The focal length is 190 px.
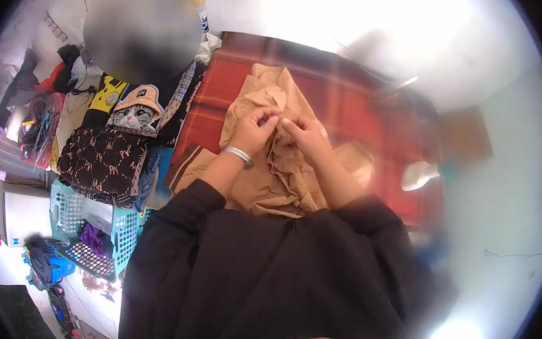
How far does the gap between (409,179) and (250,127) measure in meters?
0.529

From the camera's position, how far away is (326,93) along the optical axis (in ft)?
1.980

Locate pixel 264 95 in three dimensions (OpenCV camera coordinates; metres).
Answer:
(-0.014, -0.172, 0.426)

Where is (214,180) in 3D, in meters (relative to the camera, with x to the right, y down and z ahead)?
(-0.105, 0.020, 0.351)

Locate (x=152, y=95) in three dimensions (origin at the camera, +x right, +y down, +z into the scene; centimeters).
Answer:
(-32.5, -20.5, 43.1)

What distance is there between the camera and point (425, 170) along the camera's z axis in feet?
1.528

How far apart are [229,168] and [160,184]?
0.900 feet

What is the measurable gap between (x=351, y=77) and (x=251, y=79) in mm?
404

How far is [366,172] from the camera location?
52.3 cm

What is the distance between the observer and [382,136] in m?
0.591

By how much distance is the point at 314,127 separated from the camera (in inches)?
15.47

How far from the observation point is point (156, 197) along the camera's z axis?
0.479m

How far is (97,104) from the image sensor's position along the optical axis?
1.402 feet

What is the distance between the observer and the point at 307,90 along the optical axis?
0.608 m

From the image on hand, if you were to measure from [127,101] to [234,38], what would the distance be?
0.448 metres

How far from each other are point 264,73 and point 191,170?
1.263ft

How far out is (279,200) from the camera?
1.563 feet

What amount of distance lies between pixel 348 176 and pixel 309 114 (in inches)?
9.90
